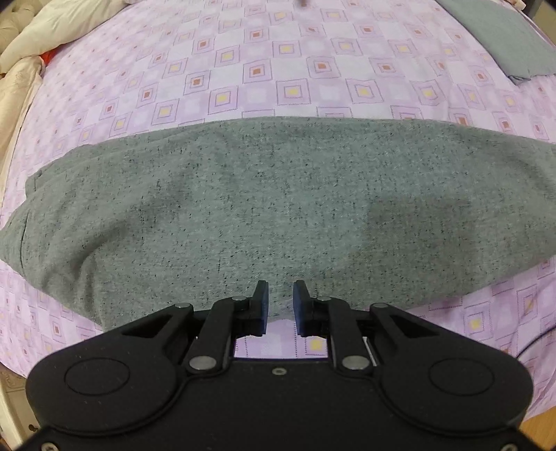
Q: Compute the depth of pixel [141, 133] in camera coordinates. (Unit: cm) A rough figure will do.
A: 26
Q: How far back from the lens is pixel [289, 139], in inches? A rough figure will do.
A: 9
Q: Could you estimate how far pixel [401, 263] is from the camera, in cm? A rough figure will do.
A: 19
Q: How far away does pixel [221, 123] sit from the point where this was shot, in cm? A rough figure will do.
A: 24
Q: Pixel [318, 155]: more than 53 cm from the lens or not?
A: no
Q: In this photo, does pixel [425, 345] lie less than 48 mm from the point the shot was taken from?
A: no
